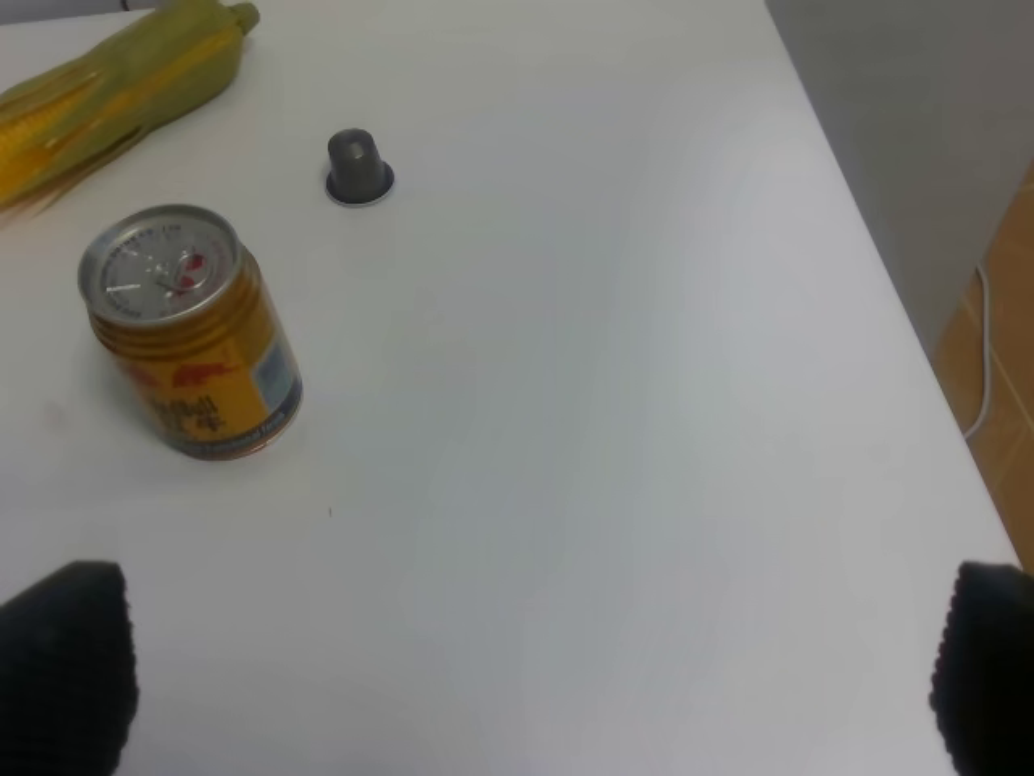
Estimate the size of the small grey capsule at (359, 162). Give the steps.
Actual size ≈ 4.0 cm
Edges: (359, 128), (359, 206)
Size in pixels = 206 - 128 = 78 px
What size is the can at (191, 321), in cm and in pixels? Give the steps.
Actual size ≈ 10.8 cm
Edges: (122, 220), (272, 438)
Size in pixels = √((272 - 122)² + (438 - 220)²) = 265 px
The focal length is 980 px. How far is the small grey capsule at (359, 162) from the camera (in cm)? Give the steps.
Depth = focal length · actual size / size in pixels = 980 · 4.0 / 78 = 50.3 cm
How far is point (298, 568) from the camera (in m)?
0.40
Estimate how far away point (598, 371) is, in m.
0.45
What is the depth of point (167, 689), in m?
0.37
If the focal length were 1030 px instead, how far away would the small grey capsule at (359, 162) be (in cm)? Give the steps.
Depth = focal length · actual size / size in pixels = 1030 · 4.0 / 78 = 52.8 cm
